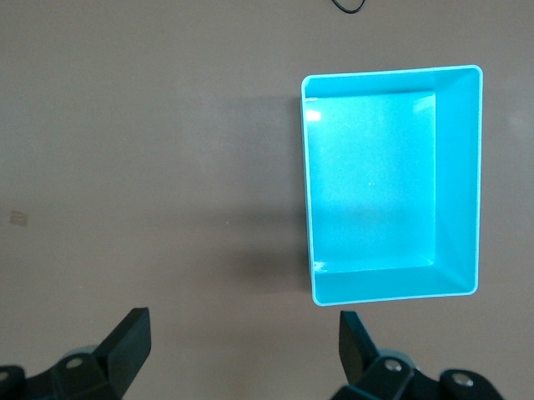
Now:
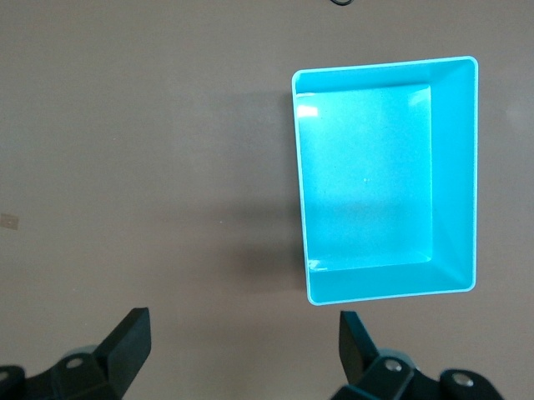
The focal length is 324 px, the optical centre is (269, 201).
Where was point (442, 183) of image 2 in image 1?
[446, 188]
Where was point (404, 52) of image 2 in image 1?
[410, 59]
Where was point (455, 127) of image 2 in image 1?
[460, 133]
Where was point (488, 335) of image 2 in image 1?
[489, 339]
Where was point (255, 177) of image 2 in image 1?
[262, 180]
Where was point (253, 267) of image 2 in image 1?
[258, 268]
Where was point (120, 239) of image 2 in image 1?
[128, 238]
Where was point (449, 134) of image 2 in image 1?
[453, 140]
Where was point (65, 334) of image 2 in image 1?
[71, 331]
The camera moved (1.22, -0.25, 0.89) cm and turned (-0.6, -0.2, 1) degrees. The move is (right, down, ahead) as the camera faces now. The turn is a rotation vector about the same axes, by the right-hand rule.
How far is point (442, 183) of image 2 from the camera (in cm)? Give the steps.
Match in image 1: (446, 188)
Lens distortion: small
Without the rotation = (446, 188) rotated by (0.6, 0.2, -1) degrees = (447, 181)
Shift in x = 447 - 442 = 5 px, too small to triangulate
Estimated depth ~ 51.3 cm
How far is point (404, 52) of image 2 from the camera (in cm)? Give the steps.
Match in image 1: (410, 59)
Lens distortion: small
Without the rotation = (410, 59) rotated by (0.6, 0.2, -1) degrees = (409, 52)
Shift in x = 409 - 404 = 5 px, too small to triangulate
Estimated depth ~ 50.5 cm
